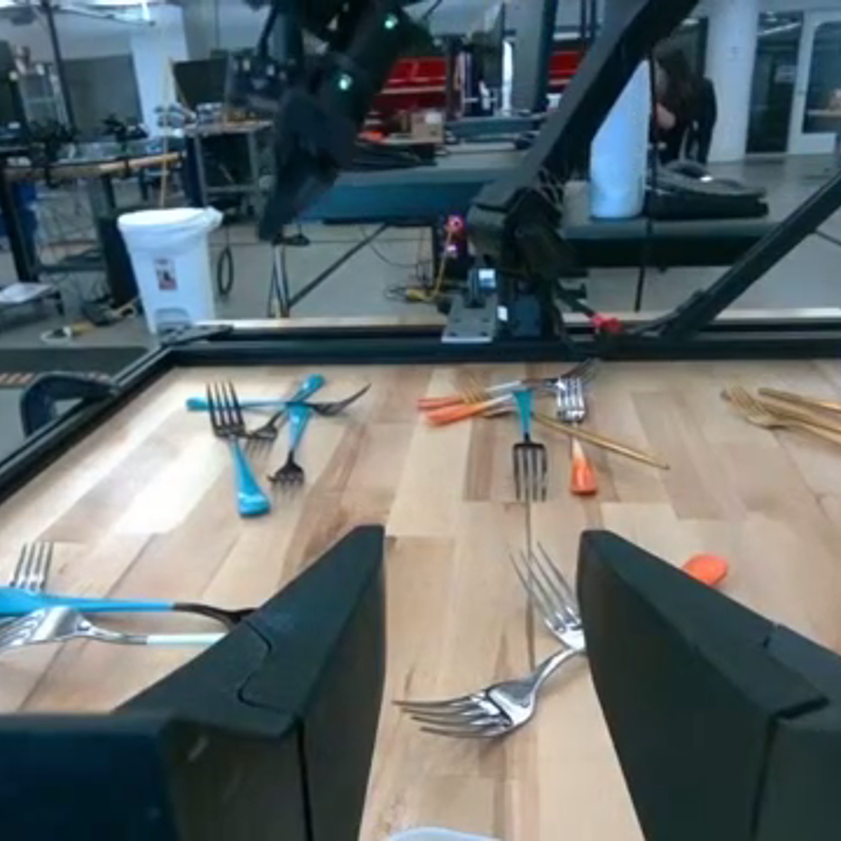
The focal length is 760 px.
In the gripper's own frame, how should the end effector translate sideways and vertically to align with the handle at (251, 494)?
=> 12.1 centimetres left / 15.8 centimetres down.
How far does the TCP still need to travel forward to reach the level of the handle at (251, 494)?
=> 36.1 centimetres.
